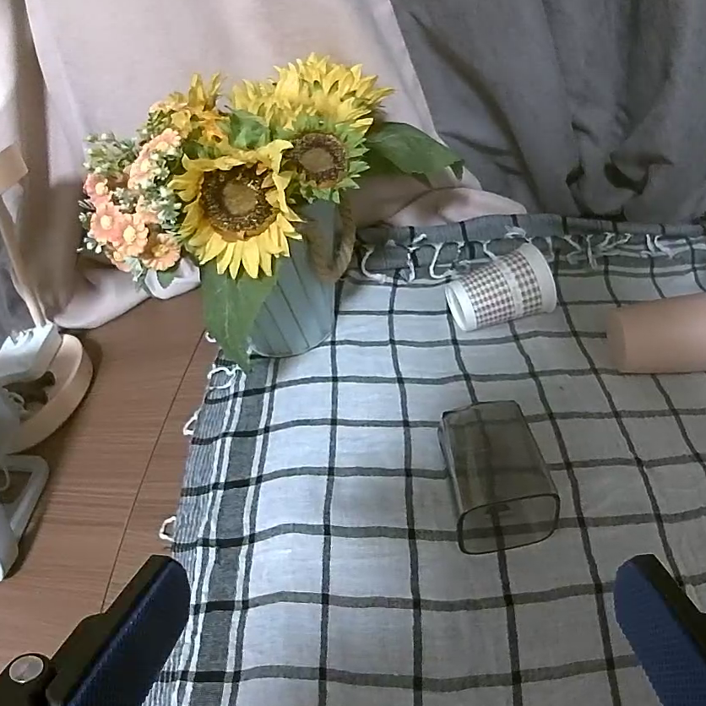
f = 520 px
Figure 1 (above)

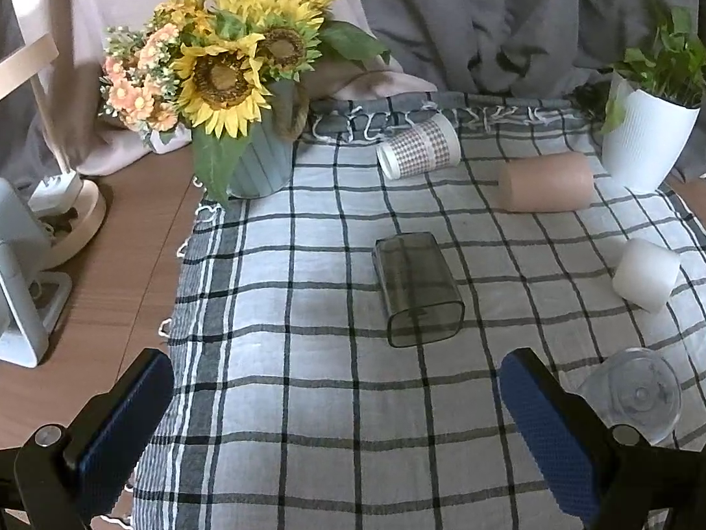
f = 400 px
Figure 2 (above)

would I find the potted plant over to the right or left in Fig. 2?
right
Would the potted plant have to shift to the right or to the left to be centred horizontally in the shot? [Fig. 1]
right
